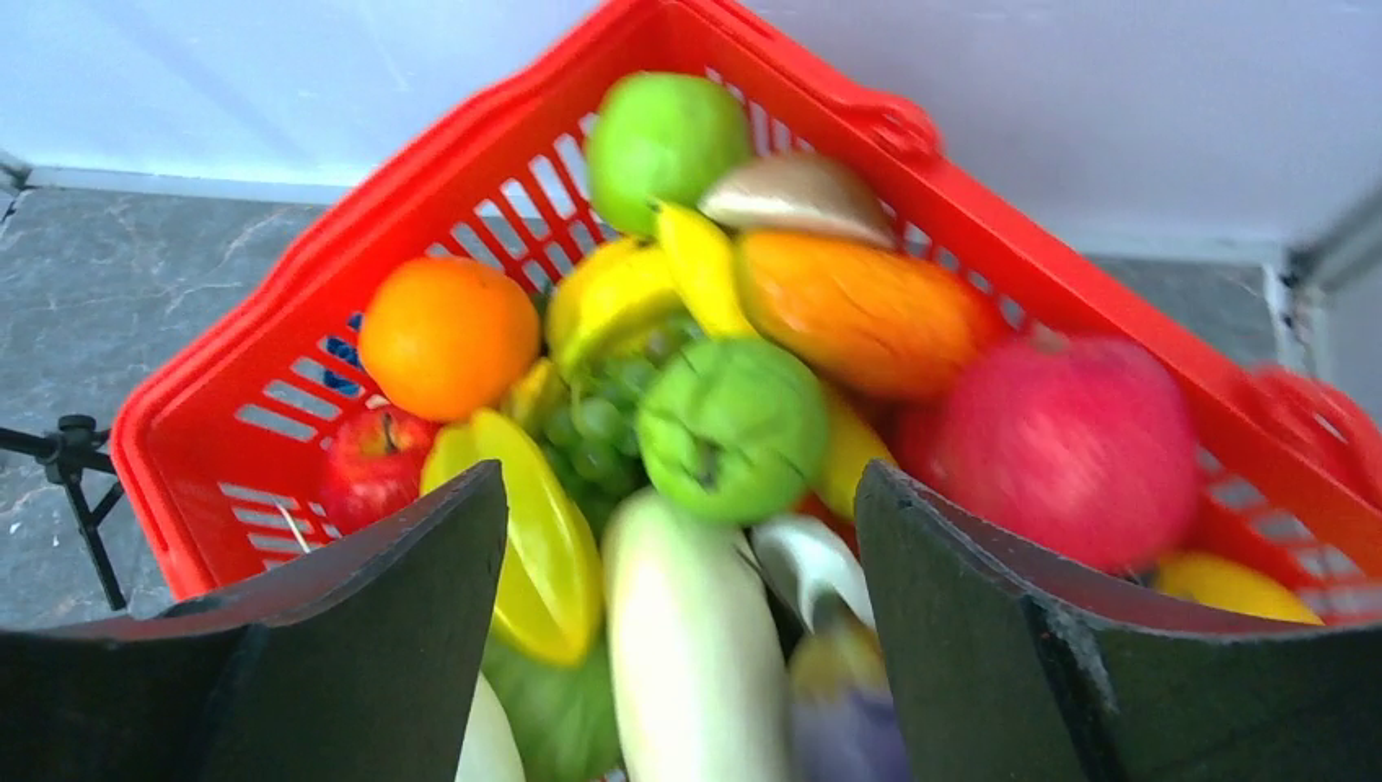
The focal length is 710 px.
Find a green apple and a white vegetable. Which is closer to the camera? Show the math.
Green apple: pixel (668, 139), depth ≈ 29.6 cm
White vegetable: pixel (693, 634), depth ≈ 24.2 cm
Depths: 24.2 < 29.6
Closer to the camera: white vegetable
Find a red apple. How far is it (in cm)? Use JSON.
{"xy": [1063, 456], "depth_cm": 20.4}
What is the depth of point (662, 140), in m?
0.296
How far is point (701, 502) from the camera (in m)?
0.240
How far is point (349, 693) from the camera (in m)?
0.079
